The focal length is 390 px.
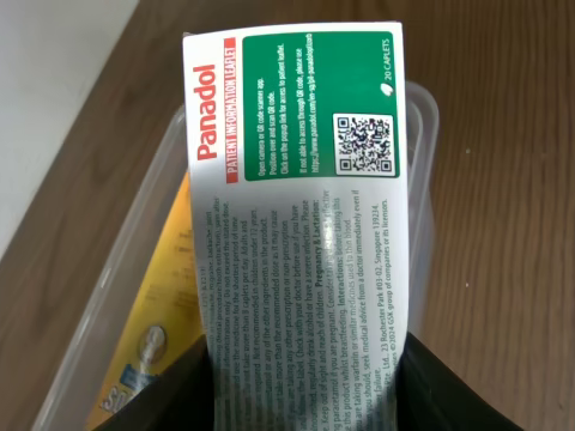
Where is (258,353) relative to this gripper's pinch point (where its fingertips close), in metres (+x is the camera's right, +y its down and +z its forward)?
(-0.007, -0.005, -0.014)

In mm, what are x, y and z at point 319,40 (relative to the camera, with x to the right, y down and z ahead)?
(7, -38, 84)

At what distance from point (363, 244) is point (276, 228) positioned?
0.018 m

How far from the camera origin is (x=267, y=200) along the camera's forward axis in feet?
0.270

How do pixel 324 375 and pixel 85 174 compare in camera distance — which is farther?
pixel 85 174

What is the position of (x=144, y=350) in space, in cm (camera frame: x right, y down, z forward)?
(-6.2, 5.9, 16.9)

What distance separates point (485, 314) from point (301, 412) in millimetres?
151

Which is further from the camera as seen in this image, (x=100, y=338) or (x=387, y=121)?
(x=100, y=338)

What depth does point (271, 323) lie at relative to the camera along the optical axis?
8.1 centimetres

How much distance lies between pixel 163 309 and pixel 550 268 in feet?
0.620

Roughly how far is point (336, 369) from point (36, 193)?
0.439 m

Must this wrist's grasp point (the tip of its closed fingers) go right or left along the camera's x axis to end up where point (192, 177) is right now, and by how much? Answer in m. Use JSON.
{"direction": "left", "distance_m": 0.022}

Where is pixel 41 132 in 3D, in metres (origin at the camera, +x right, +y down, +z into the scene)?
(-0.261, -0.088, 0.415)

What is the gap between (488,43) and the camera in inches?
10.23

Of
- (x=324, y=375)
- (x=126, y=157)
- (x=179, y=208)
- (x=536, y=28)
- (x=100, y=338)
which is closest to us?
(x=324, y=375)

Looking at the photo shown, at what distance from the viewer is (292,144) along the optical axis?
83mm

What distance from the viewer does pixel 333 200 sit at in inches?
3.19

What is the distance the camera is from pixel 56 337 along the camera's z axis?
0.317 m

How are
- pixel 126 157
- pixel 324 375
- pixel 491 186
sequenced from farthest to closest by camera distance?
pixel 126 157 → pixel 491 186 → pixel 324 375

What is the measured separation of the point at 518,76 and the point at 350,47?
21.3cm

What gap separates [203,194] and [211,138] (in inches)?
0.49

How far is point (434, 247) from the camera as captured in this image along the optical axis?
0.718 feet

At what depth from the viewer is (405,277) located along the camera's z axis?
8.0cm

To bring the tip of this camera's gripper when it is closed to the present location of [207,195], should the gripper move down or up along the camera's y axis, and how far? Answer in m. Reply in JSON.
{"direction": "up", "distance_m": 0.038}

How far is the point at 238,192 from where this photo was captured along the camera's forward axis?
0.273 ft

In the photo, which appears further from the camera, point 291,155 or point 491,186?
point 491,186

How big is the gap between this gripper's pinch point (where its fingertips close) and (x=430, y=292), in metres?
0.139
